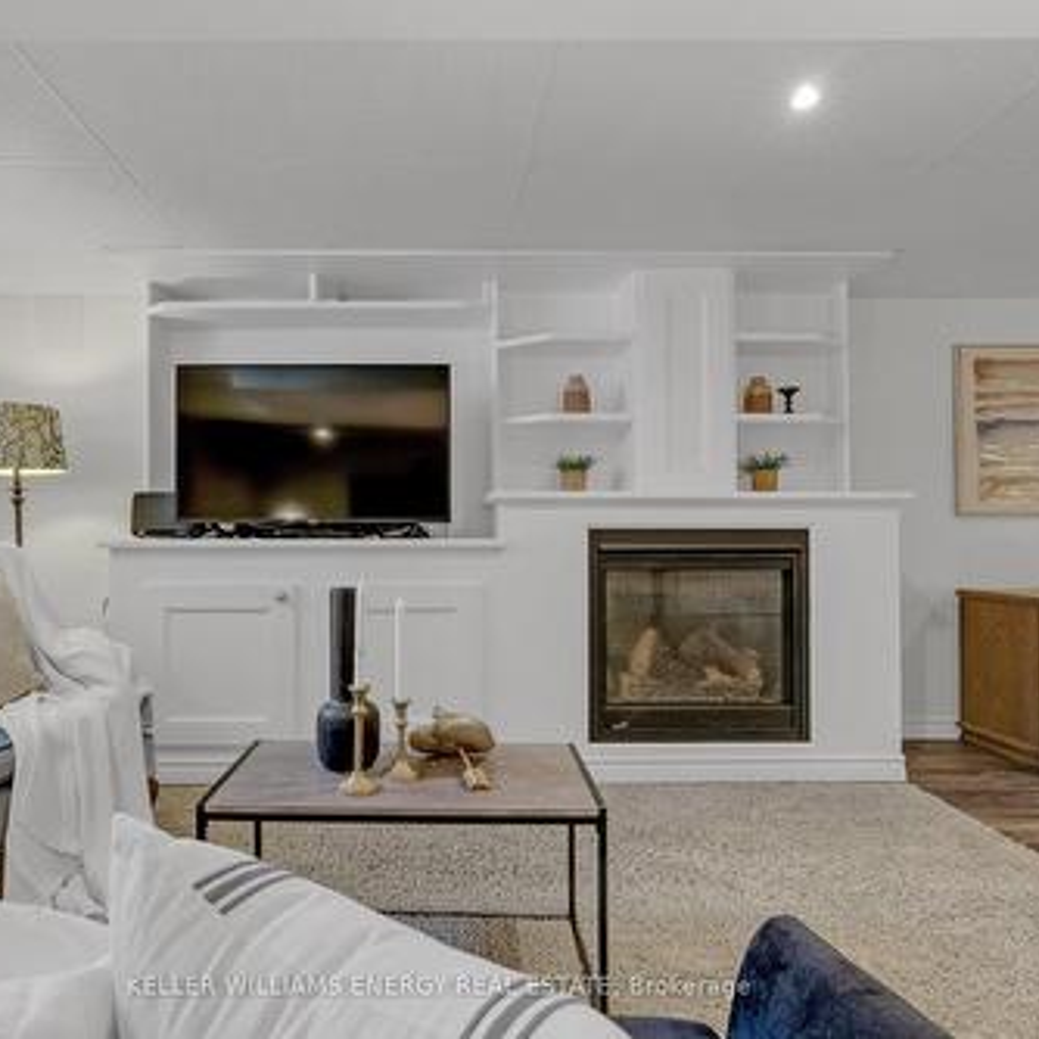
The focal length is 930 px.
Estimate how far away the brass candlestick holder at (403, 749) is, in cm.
208.6
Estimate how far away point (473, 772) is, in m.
1.972
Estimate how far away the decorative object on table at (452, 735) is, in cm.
212.7
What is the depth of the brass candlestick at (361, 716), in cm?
200.6
